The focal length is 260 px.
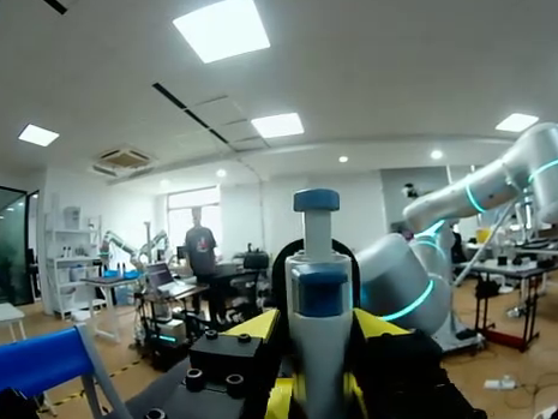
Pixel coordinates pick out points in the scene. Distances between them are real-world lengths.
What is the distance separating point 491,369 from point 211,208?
5.802 m

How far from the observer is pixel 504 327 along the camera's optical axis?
5.499ft

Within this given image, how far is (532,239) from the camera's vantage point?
281.5cm

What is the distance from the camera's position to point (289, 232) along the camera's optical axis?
5.371 meters

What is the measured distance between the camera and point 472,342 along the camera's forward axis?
58.73 inches

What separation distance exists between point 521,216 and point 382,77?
3865 mm

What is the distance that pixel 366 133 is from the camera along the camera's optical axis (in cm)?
362.7

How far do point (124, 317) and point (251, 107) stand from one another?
3691 mm

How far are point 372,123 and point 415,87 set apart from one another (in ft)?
3.294

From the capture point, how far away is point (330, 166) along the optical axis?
490.7cm

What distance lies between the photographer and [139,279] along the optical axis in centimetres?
268.4

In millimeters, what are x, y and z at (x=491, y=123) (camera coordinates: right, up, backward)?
(3231, 1409, -2772)

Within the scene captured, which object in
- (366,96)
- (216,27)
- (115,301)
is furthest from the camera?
(115,301)

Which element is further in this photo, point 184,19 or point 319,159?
point 319,159

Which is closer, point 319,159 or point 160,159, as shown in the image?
point 160,159

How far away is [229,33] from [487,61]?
92.96 inches

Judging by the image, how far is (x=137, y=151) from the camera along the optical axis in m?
3.517

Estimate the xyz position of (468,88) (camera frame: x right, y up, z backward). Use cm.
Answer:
(209.4, 143.1, -206.5)

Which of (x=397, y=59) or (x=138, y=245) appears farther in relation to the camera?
(x=138, y=245)

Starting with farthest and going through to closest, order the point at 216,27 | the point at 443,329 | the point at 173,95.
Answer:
the point at 173,95 > the point at 443,329 > the point at 216,27

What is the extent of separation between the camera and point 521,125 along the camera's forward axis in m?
2.550

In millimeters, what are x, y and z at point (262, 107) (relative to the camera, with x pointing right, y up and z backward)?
(-217, 1173, -2780)

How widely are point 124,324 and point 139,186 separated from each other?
10.468 ft
